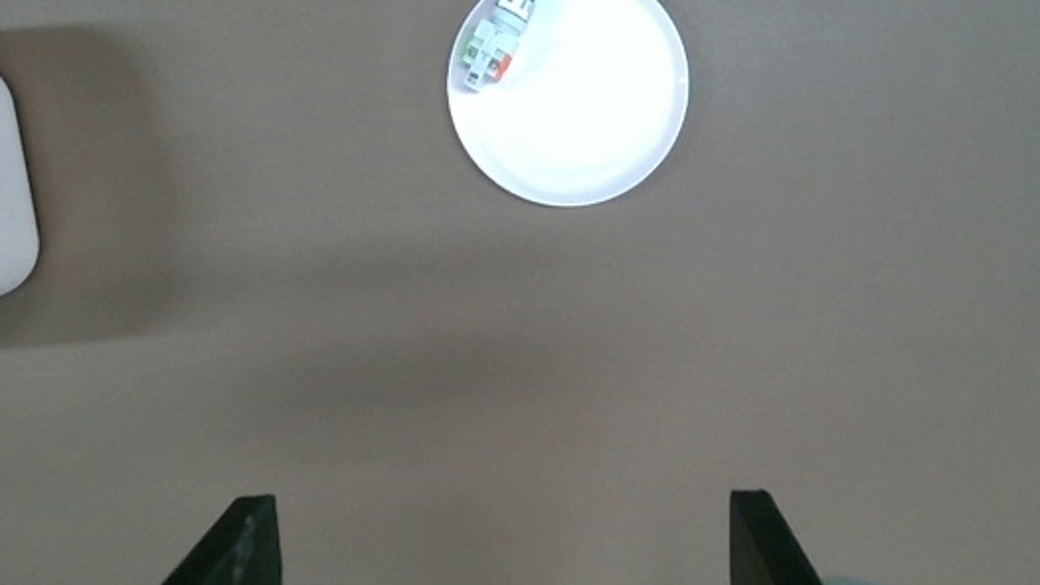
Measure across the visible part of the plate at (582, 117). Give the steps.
True size: about 18.4 cm
Opposite edges: (447, 84), (687, 84)
Size in pixels = 687 - 447 = 240 px
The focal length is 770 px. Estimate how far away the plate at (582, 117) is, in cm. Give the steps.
Depth = focal length * true size / size in pixels = 770 * 18.4 / 240 = 59.0 cm
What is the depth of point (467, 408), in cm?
63.7
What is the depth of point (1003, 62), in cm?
58.8
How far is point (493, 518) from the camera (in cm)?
65.0
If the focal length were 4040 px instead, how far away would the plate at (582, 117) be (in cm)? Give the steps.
Depth = focal length * true size / size in pixels = 4040 * 18.4 / 240 = 309.7 cm
